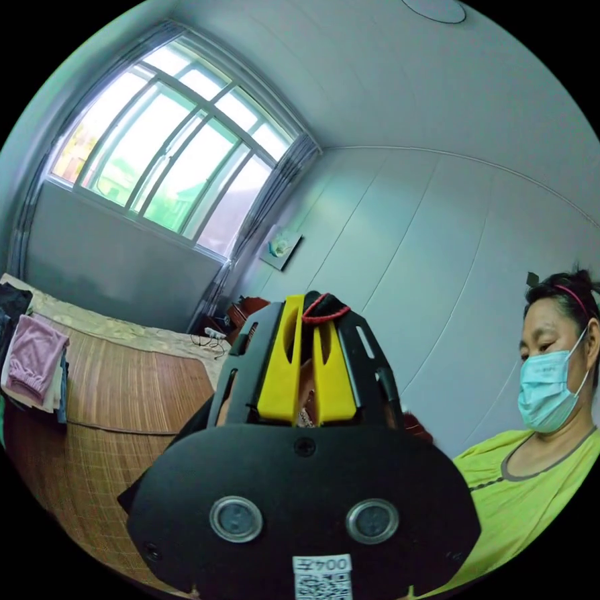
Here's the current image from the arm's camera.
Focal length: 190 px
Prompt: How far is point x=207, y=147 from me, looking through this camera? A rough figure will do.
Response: 192 cm.

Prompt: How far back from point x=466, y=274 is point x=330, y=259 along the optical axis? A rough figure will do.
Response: 95 cm.

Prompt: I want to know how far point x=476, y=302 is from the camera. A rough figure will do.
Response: 114 cm.

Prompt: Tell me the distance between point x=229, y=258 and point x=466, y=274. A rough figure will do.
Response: 304 cm.

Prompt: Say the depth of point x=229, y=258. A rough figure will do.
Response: 286 cm.

